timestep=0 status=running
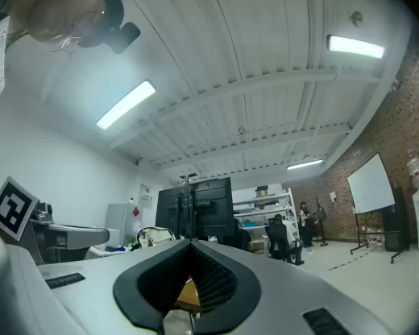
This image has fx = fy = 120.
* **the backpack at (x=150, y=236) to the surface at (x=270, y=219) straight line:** 2.65 m
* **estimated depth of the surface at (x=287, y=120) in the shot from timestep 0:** 2.45 m
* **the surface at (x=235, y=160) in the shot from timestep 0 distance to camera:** 3.89 m
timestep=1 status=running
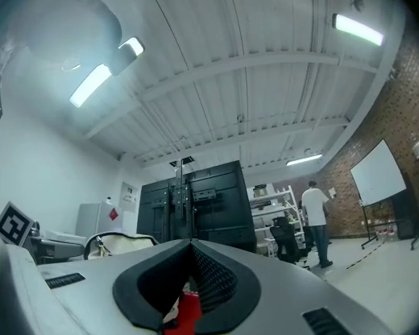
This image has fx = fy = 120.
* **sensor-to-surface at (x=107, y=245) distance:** 0.31 m
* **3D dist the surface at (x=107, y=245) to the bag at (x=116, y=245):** 0.04 m
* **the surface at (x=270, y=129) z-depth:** 2.66 m
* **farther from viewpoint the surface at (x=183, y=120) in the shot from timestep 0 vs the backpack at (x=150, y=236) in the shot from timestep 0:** The surface at (x=183, y=120) in the shot from timestep 0
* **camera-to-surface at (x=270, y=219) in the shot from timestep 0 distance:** 2.54 m
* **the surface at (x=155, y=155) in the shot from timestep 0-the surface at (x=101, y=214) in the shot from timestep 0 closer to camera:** The surface at (x=101, y=214) in the shot from timestep 0
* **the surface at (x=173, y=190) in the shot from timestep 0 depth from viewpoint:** 1.86 m
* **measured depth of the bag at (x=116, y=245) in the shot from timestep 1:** 0.34 m
